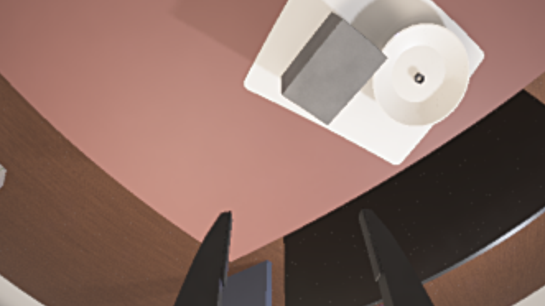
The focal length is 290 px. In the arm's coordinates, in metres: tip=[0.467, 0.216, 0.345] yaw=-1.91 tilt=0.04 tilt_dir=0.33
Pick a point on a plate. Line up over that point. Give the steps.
Plate: at (428, 61)
Going straight down, the gripper lands at: (283, 53)
Error right in the image ≈ 0.234 m
Error up in the image ≈ 0.005 m (measured in the arm's xy plane; from this camera angle, the point appears below the landing spot)
Image right, in the arm's axes = (cos(yaw), sin(yaw)) = (cos(-1.91), sin(-1.91)) = (-0.333, -0.943)
Image up, in the arm's axes = (-sin(yaw), cos(yaw)) = (0.943, -0.333)
Move = error right × image right + error up × image up = 0.234 × (-0.333, -0.943) + 0.005 × (0.943, -0.333) = (-0.073, -0.222) m
Target = tip + move = (0.467, 0.216) + (-0.073, -0.222) = (0.394, -0.006) m
Distance to move = √((-0.073)² + (-0.222)²) = 0.234 m
Lined up before the move (within 0.02 m)? 0.234 ≥ 0.02, so no
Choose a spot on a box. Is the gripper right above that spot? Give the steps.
Box: at (331, 69)
Going straight down, the gripper lands at: (283, 53)
Error right in the image ≈ 0.059 m
Error up in the image ≈ -0.002 m
Image right, in the arm's axes = (cos(yaw), sin(yaw)) = (cos(-1.91), sin(-1.91)) = (-0.333, -0.943)
Image up, in the arm's axes = (-sin(yaw), cos(yaw)) = (0.943, -0.333)
Move = error right × image right + error up × image up = 0.059 × (-0.333, -0.943) + (-0.002) × (0.943, -0.333) = (-0.022, -0.055) m
Target = tip + move = (0.467, 0.216) + (-0.022, -0.055) = (0.445, 0.161) m
Distance to move = √((-0.022)² + (-0.055)²) = 0.059 m
Lined up (within 0.02 m)? 0.059 ≥ 0.02, so no
